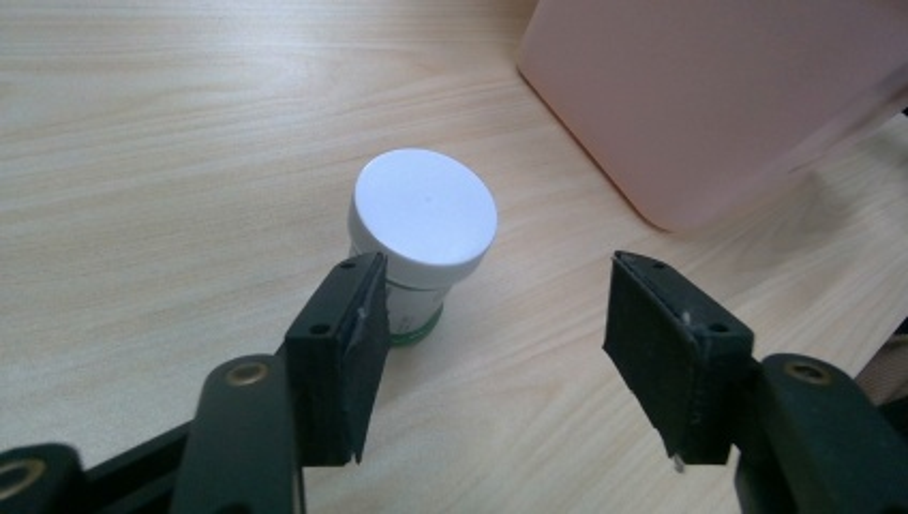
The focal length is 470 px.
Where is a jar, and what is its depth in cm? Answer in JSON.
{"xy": [422, 243], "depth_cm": 11.6}
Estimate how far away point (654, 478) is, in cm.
16.4
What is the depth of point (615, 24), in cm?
20.8
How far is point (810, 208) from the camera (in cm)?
30.2
